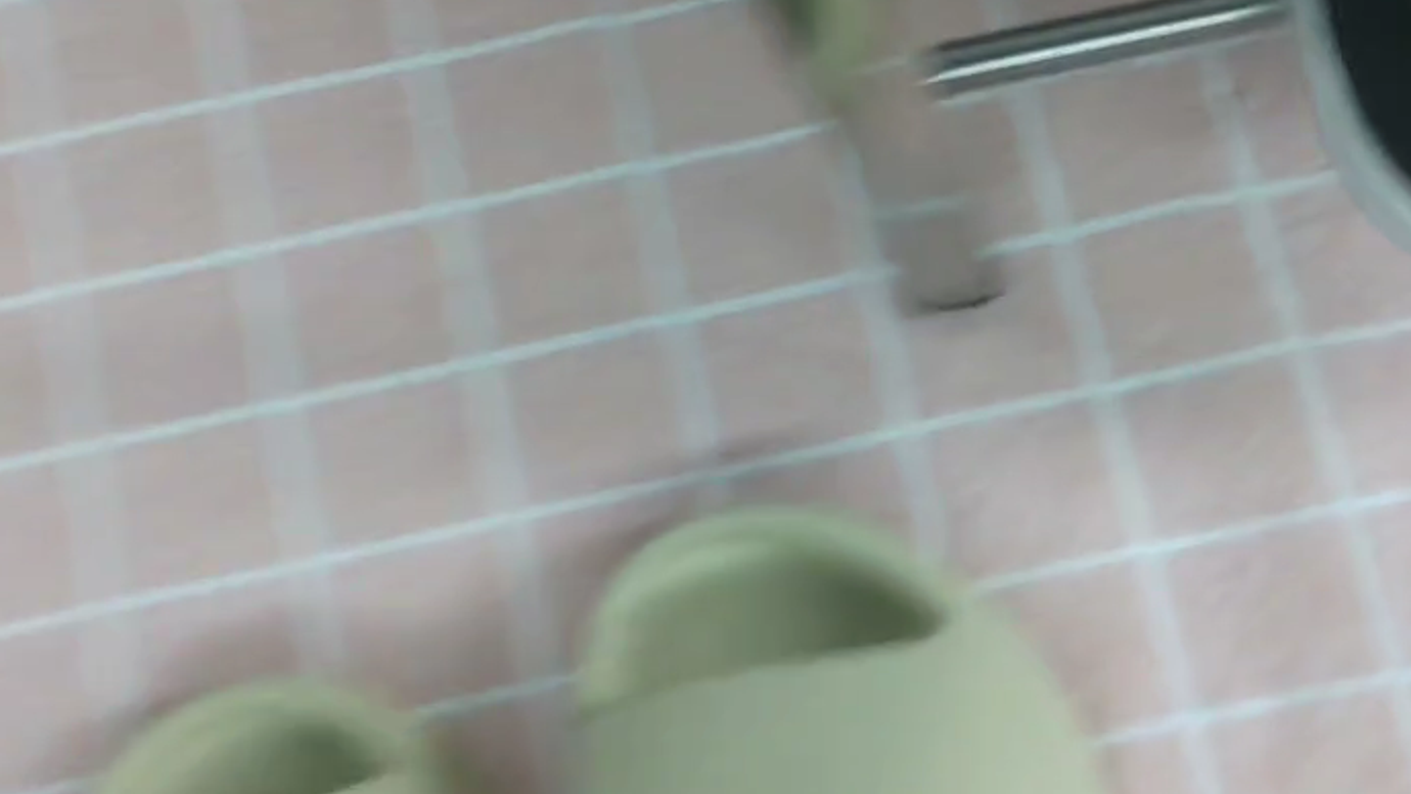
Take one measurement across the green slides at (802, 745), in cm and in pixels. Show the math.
Real span: about 11.0 cm
Opposite edges: (579, 745), (1093, 745)
Apparent span = 1093 - 579 = 514 px
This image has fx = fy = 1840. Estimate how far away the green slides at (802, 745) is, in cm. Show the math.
Distance = focal length * real span / apparent span = 1840 * 11.0 / 514 = 39.4 cm
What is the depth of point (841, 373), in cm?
44.8
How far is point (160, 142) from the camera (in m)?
0.47
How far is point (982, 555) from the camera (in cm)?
43.5
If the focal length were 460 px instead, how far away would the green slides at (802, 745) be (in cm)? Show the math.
Distance = focal length * real span / apparent span = 460 * 11.0 / 514 = 9.8 cm
